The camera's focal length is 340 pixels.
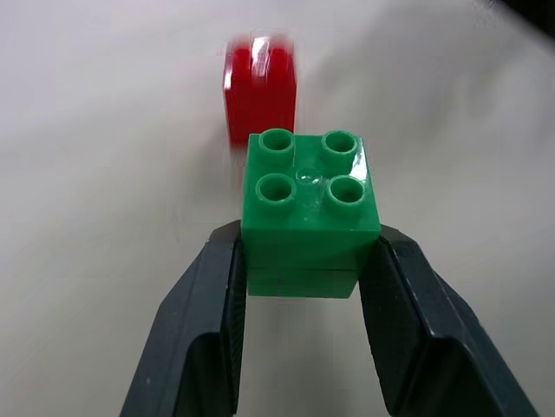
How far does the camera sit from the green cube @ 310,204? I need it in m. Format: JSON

{"value_m": 0.08}

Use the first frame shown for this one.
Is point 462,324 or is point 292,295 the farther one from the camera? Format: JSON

{"value": "point 292,295"}

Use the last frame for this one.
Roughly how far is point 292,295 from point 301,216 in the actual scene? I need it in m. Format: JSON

{"value_m": 0.03}

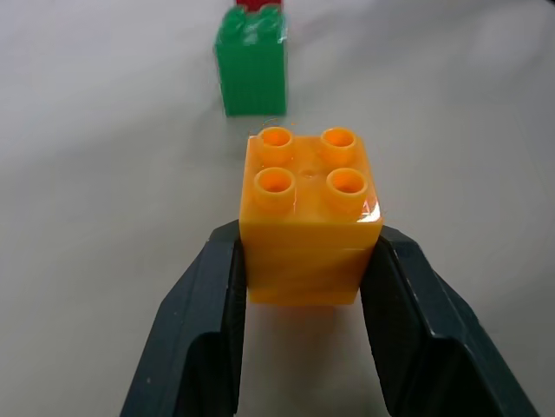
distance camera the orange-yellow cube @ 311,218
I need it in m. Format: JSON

{"value_m": 0.08}

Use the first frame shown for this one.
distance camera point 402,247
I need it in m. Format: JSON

{"value_m": 0.08}

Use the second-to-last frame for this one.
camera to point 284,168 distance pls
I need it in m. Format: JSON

{"value_m": 0.09}

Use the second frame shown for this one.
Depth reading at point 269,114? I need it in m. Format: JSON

{"value_m": 0.18}

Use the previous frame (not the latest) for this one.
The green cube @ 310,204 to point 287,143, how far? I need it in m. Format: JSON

{"value_m": 0.02}

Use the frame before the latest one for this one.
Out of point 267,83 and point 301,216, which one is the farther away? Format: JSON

{"value": "point 267,83"}

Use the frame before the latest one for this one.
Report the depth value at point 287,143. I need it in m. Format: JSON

{"value_m": 0.09}

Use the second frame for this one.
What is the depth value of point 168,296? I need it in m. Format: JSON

{"value_m": 0.06}

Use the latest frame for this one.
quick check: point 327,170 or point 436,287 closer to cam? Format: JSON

{"value": "point 436,287"}

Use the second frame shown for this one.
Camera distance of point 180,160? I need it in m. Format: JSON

{"value_m": 0.16}

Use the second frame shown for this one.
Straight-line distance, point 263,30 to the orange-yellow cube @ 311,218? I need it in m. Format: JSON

{"value_m": 0.12}

